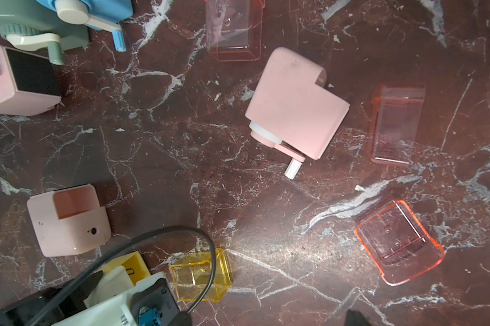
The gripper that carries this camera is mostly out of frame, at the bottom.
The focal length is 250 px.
Q: left or right to line up w/ the yellow sharpener @ (189, 270)? Tell me briefly.
A: Left.
Q: left or right to line up w/ the pink sharpener @ (296, 113)? Tell me briefly.
A: Right.
Q: Along the approach direction, how far is the pink sharpener @ (296, 113) past the fingertips? Tell me briefly.
A: That'd be 14.4 cm.
Q: find the forward offset of the yellow sharpener @ (189, 270) from the fingertips along the approach axis
Tell me briefly.
A: Looks like 17.9 cm.
